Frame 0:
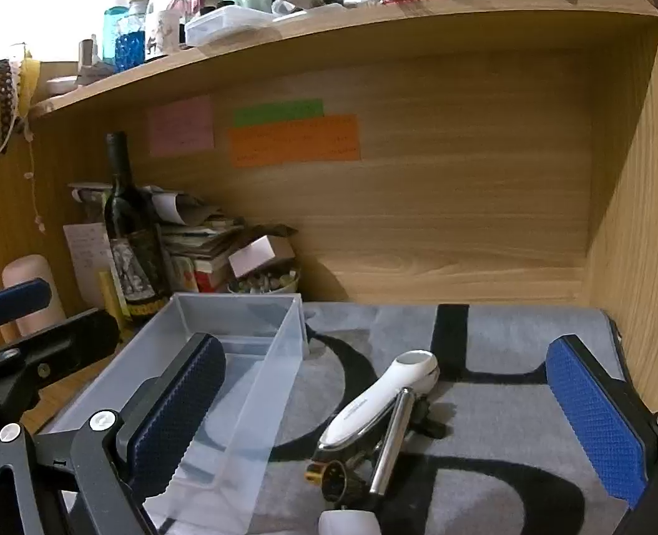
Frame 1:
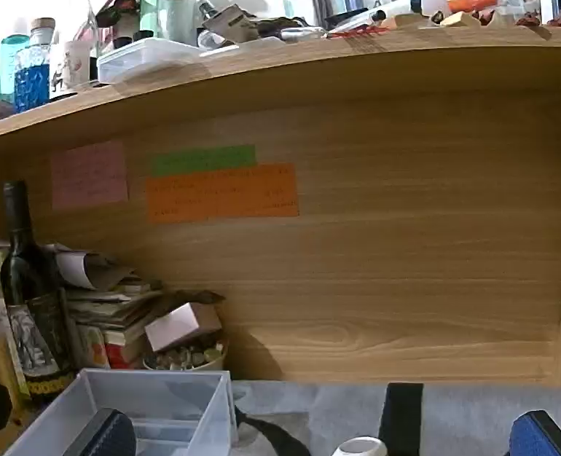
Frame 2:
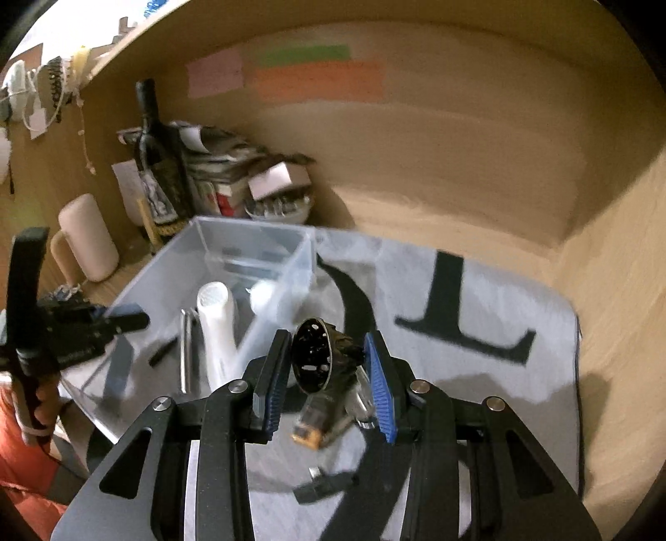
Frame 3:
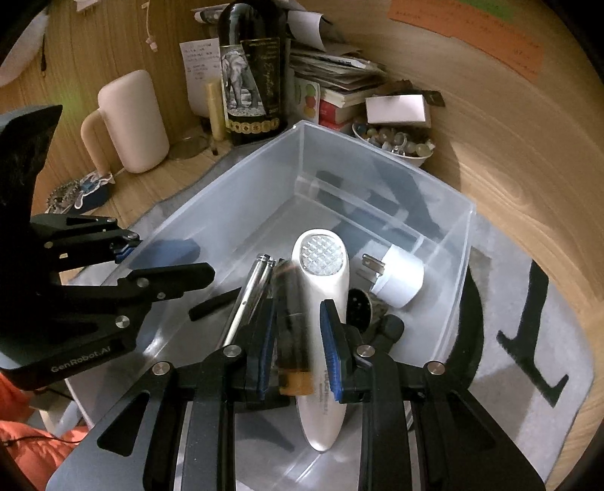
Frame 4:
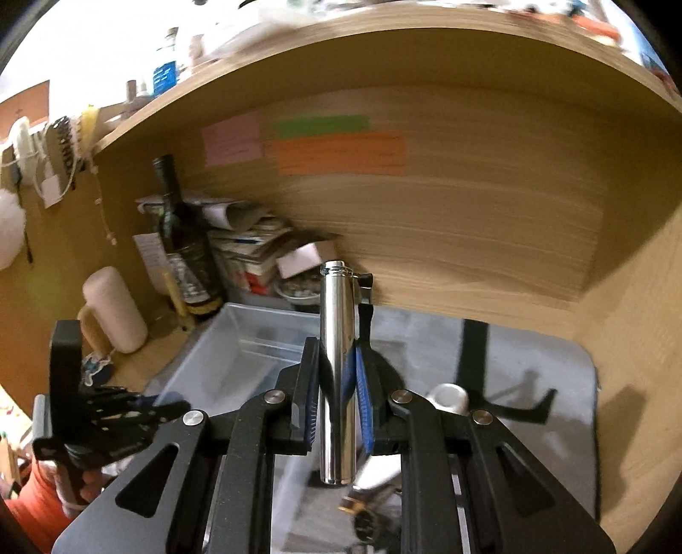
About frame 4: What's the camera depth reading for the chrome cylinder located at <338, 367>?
10.9 centimetres

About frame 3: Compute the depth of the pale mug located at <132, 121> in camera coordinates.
21.6 centimetres

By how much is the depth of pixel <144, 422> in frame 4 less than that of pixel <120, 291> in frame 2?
16.1 centimetres

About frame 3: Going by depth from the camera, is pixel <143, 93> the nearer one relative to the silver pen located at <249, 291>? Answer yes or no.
No

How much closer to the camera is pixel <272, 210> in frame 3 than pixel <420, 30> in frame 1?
5.4 centimetres

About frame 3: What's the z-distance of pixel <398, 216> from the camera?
19.3 centimetres

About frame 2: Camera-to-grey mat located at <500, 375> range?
20.3 centimetres

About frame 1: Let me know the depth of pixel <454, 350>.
50.7 centimetres

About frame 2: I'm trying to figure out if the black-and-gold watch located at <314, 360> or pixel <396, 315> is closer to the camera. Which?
The black-and-gold watch located at <314, 360>

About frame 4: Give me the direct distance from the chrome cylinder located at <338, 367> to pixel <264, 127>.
41.3 centimetres

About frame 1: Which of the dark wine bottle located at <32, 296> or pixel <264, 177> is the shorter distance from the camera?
The dark wine bottle located at <32, 296>

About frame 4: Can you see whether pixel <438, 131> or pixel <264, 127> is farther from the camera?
Pixel <264, 127>

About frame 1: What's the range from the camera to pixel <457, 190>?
48.2 centimetres

